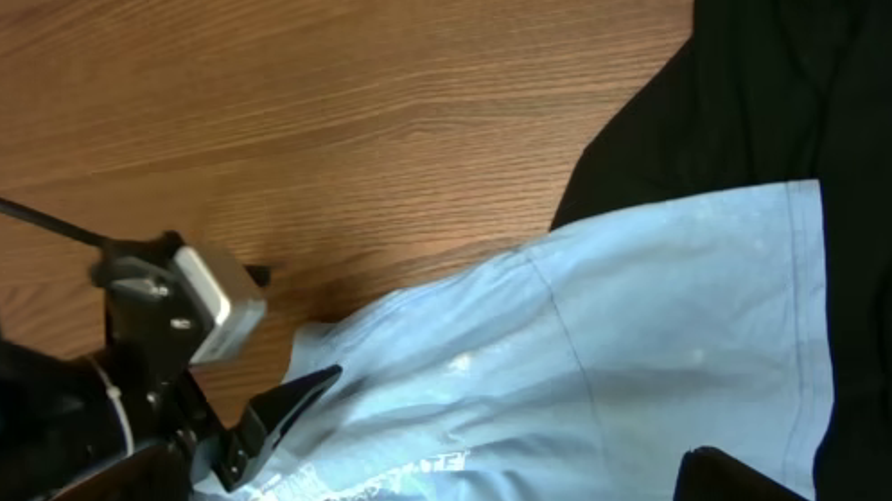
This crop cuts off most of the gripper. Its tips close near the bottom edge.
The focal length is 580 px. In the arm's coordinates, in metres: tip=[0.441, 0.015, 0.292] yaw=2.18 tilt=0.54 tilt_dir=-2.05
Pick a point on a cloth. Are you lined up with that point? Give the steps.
Cloth: pixel (618, 349)
Spot straight below the gripper: (552, 336)
Error right in the image ≈ 0.041 m
Error up in the image ≈ -0.007 m
Image right, in the arm's axes = (cos(yaw), sin(yaw)) = (cos(2.18), sin(2.18)) = (-0.572, 0.820)
Image up, in the arm's axes = (-sin(yaw), cos(yaw)) = (-0.820, -0.572)
Move = error right × image right + error up × image up = 0.041 × (-0.572, 0.820) + (-0.007) × (-0.820, -0.572) = (-0.018, 0.038) m
New position = tip + move = (0.441, 0.015) + (-0.018, 0.038) = (0.423, 0.053) m
Distance to move = √((-0.018)² + 0.038²) = 0.042 m
Lined up (within 0.02 m)? 0.042 ≥ 0.02, so no
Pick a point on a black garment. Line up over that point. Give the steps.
Black garment: pixel (833, 83)
Spot straight below the gripper: (552, 336)
Error right in the image ≈ 0.164 m
Error up in the image ≈ 0.155 m
Image right, in the arm's axes = (cos(yaw), sin(yaw)) = (cos(2.18), sin(2.18)) = (-0.572, 0.820)
Image up, in the arm's axes = (-sin(yaw), cos(yaw)) = (-0.820, -0.572)
Move = error right × image right + error up × image up = 0.164 × (-0.572, 0.820) + 0.155 × (-0.820, -0.572) = (-0.221, 0.046) m
New position = tip + move = (0.441, 0.015) + (-0.221, 0.046) = (0.220, 0.061) m
Distance to move = √((-0.221)² + 0.046²) = 0.226 m
Lined up already (within 0.02 m)? 0.226 ≥ 0.02, so no
